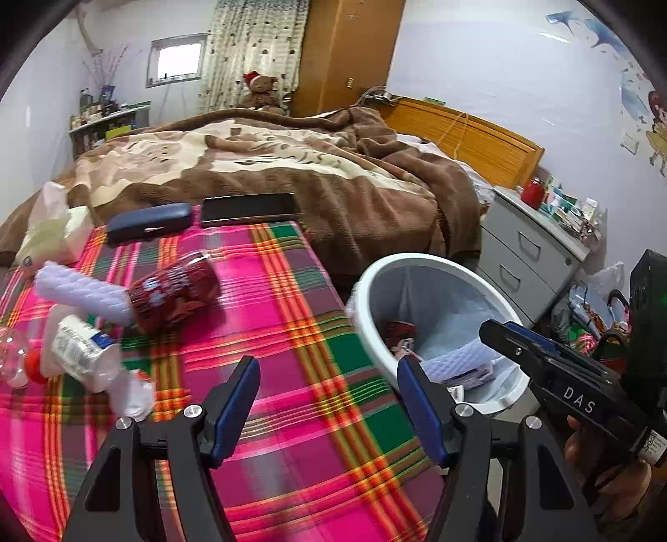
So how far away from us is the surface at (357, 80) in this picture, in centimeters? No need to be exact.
147 cm.
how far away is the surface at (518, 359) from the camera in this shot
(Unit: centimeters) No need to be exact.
13 cm.
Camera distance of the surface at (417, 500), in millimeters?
133 mm.
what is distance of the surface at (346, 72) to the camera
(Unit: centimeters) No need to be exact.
140 cm.
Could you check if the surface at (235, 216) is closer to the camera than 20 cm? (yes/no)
No.
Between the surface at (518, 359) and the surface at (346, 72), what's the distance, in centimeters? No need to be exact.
212 cm.
